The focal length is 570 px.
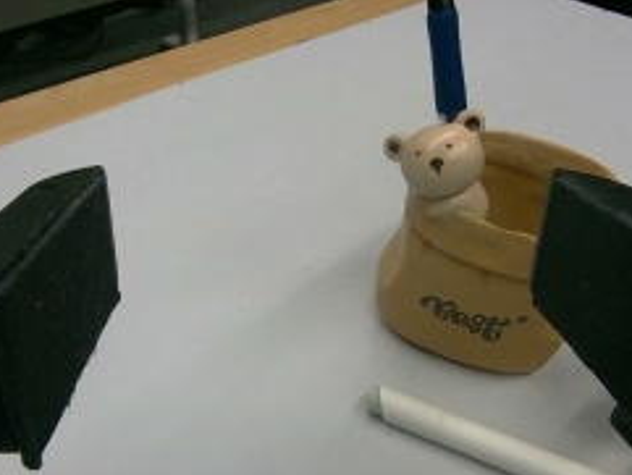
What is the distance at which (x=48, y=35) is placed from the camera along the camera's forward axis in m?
1.953

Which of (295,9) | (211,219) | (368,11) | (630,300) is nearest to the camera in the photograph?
(630,300)

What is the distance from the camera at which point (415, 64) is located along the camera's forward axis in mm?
464

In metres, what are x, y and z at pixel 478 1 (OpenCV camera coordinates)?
(0.161, -0.234, 0.569)

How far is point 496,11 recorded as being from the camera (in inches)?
21.67

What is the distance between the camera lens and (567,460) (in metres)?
0.212

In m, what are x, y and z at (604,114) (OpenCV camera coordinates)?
(0.203, -0.087, 0.410)

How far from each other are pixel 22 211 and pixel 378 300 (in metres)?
0.191

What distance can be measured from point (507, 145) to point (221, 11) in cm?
211.8

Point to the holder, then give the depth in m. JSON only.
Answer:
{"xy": [478, 268], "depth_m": 0.210}

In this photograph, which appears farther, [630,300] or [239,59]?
[239,59]

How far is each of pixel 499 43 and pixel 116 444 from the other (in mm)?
442

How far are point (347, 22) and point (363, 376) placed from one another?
0.426 metres

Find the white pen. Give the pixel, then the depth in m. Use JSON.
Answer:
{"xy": [504, 452], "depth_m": 0.213}

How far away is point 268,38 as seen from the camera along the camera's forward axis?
0.538 m

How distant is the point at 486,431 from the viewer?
0.714 ft

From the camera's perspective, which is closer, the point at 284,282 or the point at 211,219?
the point at 284,282

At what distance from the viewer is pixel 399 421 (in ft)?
0.732

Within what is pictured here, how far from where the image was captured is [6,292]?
6.8 cm
